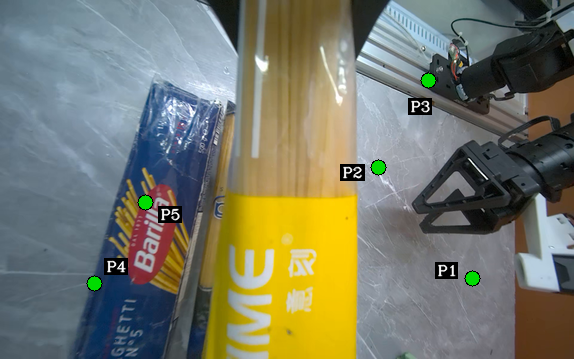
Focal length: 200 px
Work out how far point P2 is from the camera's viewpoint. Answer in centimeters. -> 34.3 cm.
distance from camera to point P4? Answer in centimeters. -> 17.4 cm.
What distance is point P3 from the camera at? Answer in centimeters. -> 40.7 cm.
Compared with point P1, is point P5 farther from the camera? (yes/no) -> No.
